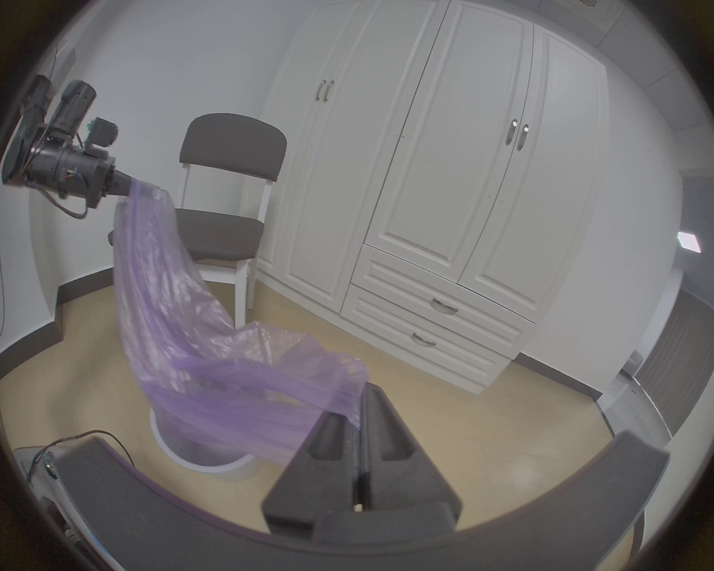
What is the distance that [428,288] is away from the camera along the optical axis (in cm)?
72.0

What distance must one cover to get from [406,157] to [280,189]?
60.4cm

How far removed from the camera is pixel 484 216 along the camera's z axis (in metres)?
0.577

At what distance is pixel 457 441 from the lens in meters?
0.542

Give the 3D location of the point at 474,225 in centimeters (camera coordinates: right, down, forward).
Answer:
(41.4, -21.2, 60.0)

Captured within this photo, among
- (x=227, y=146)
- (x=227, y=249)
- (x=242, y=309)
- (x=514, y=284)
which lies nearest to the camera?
(x=227, y=249)

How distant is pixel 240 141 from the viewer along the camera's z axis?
50.7 cm

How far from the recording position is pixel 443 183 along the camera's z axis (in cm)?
59.7

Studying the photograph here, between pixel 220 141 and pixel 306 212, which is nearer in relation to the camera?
pixel 220 141

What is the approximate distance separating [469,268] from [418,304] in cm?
24.1

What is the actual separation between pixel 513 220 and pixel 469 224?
6.42 inches

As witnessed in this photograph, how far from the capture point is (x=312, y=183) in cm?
77.8

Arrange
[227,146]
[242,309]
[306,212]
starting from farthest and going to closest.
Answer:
[306,212], [227,146], [242,309]

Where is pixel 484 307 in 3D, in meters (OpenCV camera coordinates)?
(0.489, 0.084, 0.656)

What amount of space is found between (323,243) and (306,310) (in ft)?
1.245

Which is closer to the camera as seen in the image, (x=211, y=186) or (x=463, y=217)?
(x=463, y=217)

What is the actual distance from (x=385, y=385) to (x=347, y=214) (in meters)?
0.707

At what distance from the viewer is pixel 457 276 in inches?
26.46

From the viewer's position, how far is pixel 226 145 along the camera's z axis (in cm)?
49.3

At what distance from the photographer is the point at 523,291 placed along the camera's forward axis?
58.7cm

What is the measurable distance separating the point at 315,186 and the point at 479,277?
766 millimetres

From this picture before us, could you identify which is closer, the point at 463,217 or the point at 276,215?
the point at 463,217

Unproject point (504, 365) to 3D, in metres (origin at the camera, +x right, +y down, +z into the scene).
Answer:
(0.641, 0.348, 0.680)
